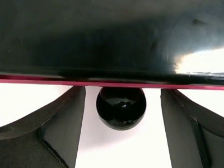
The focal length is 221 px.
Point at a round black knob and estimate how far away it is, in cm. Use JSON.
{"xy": [121, 106], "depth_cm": 13.1}
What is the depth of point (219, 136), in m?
0.06
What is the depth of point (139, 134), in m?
0.27
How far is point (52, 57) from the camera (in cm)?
10.4
